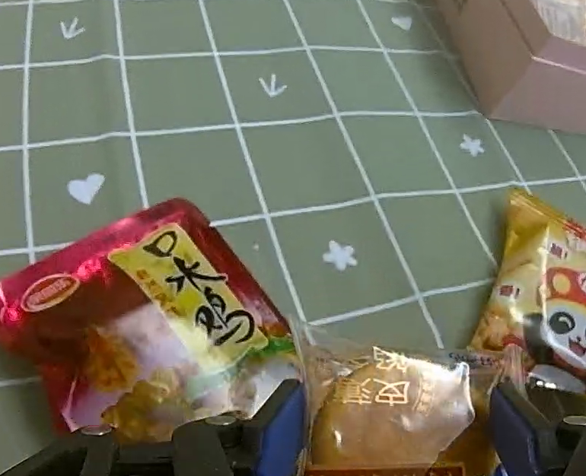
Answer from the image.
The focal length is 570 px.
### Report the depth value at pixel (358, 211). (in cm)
24.6cm

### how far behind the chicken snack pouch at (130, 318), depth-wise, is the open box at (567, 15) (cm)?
17.8cm

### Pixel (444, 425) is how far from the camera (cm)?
12.6cm

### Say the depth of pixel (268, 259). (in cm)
22.2cm

